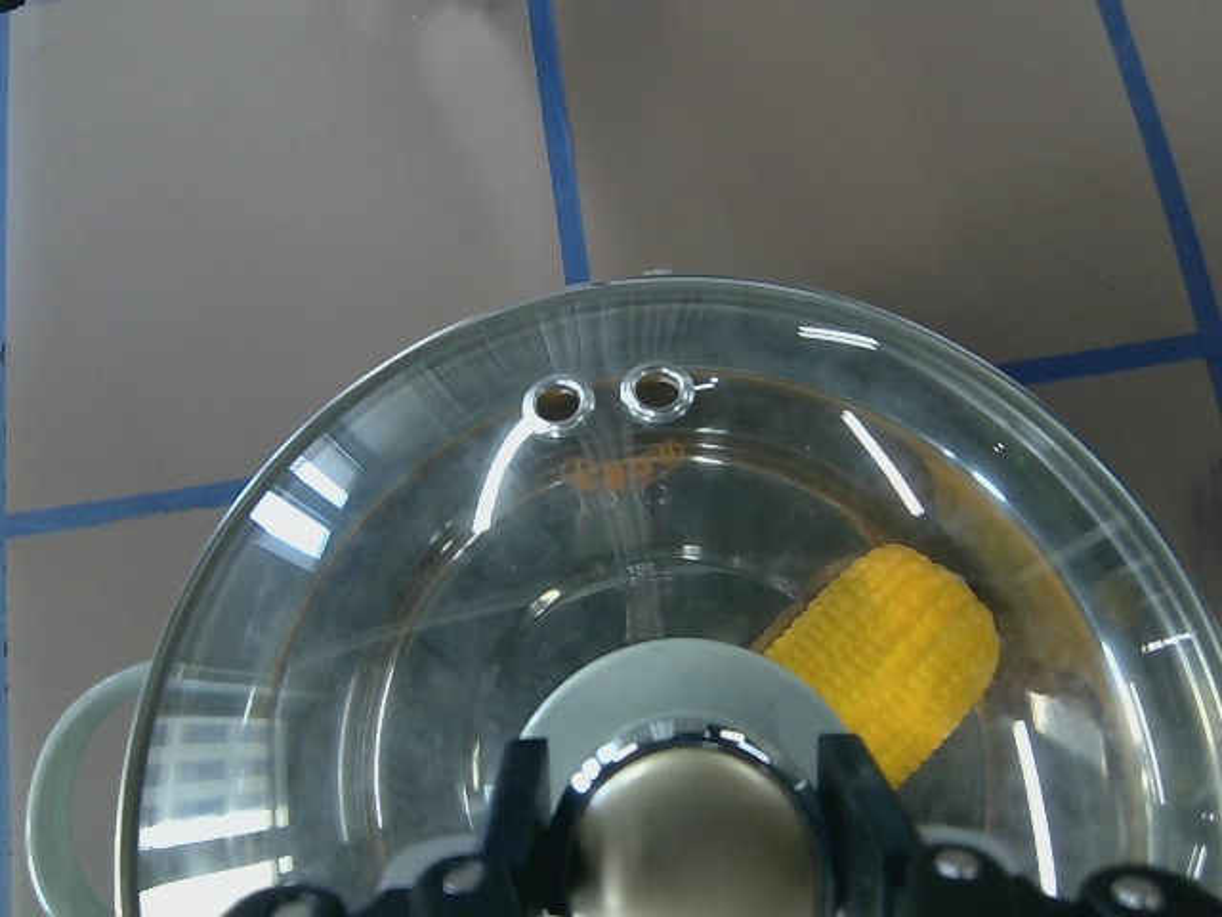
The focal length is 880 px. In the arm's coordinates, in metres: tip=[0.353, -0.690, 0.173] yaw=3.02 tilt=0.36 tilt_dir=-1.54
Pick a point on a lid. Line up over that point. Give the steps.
Lid: at (596, 469)
Spot straight below the gripper: (682, 784)
Offset right in the image ≈ -0.021 m
Offset up in the image ≈ 0.076 m
Image right, in the arm's axes = (cos(yaw), sin(yaw)) = (cos(3.02), sin(3.02)) = (-0.993, 0.121)
Image up, in the arm's axes = (-sin(yaw), cos(yaw)) = (-0.121, -0.993)
Move = offset right × image right + offset up × image up = -0.021 × (-0.993, 0.121) + 0.076 × (-0.121, -0.993) = (0.012, -0.078) m
Target = tip + move = (0.353, -0.690) + (0.012, -0.078) = (0.365, -0.768) m
Length of the move = √(0.012² + (-0.078)²) = 0.079 m
Lined up before moving (within 0.02 m)? 0.079 ≥ 0.02, so no
